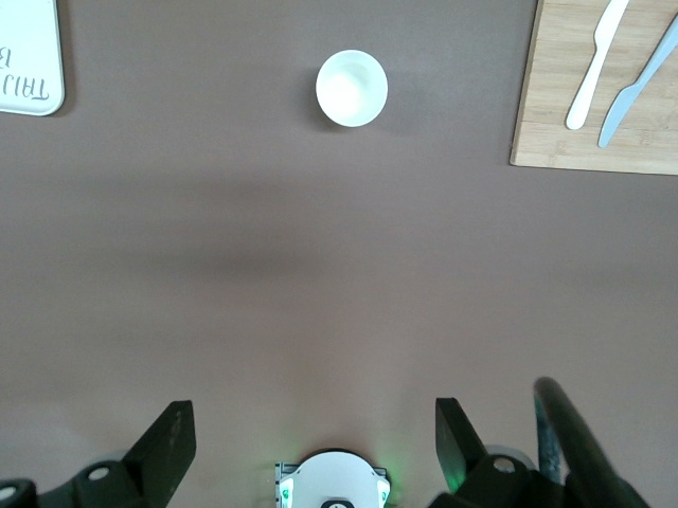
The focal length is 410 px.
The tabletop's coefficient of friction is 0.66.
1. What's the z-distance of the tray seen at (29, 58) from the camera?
48.5 cm
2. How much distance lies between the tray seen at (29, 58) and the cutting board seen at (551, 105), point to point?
63.7 cm
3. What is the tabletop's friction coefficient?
0.66
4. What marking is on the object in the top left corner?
dark lettering
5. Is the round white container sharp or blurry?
sharp
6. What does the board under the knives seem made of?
wood, possibly bamboo
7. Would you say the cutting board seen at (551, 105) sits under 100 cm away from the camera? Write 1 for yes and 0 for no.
1
